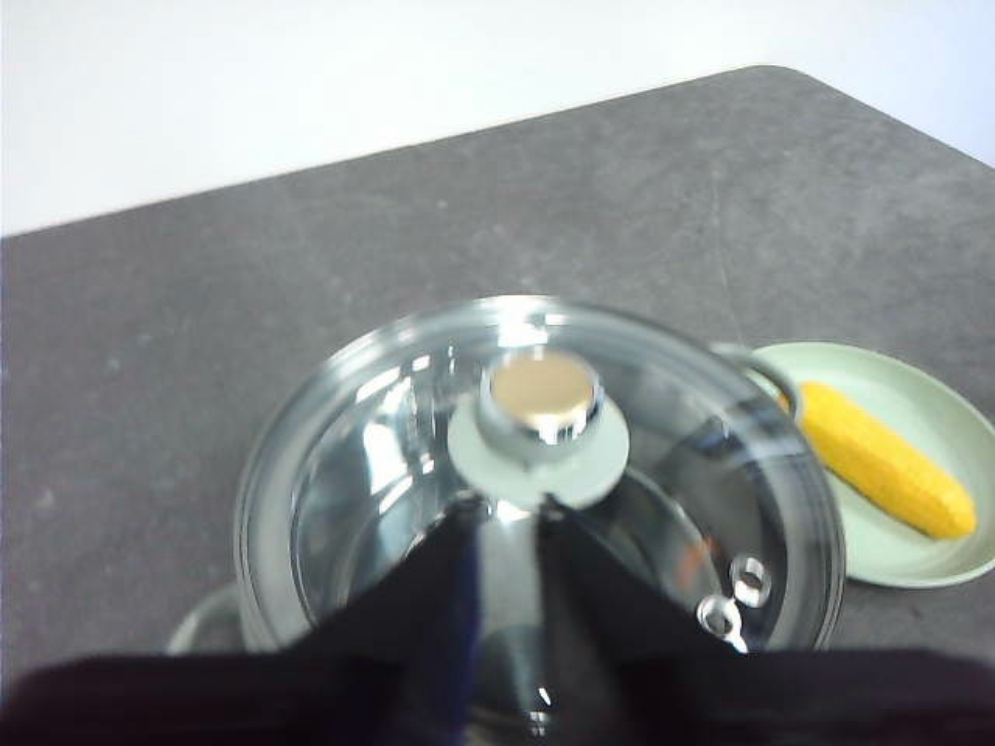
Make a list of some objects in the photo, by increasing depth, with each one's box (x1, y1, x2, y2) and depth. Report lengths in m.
- glass pot lid: [235, 297, 844, 713]; 0.337 m
- light green plate: [757, 342, 995, 587]; 0.430 m
- yellow corn cob: [801, 382, 976, 538]; 0.448 m

